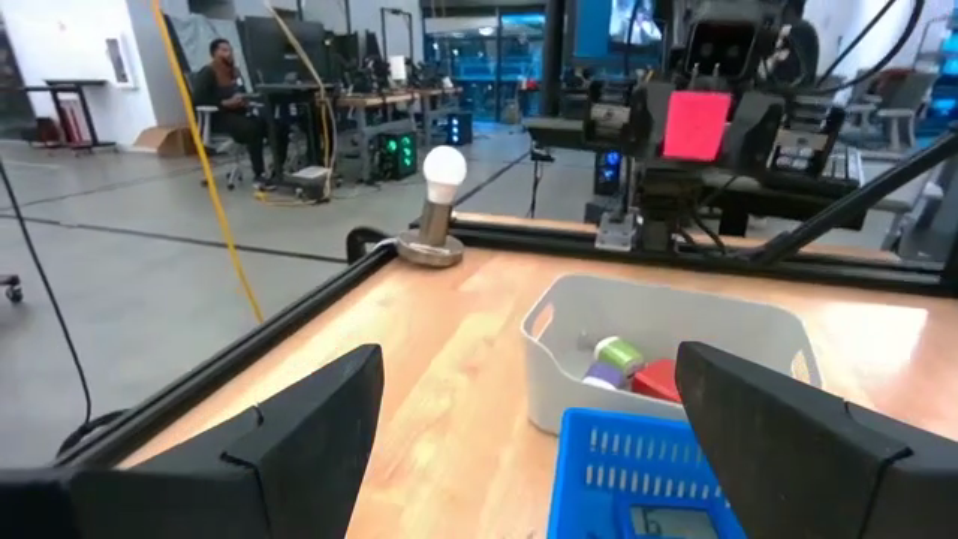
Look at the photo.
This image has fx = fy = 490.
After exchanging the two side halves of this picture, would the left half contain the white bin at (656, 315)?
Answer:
yes
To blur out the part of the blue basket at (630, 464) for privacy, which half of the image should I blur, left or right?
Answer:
right
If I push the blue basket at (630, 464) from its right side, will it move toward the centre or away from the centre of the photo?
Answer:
toward the centre
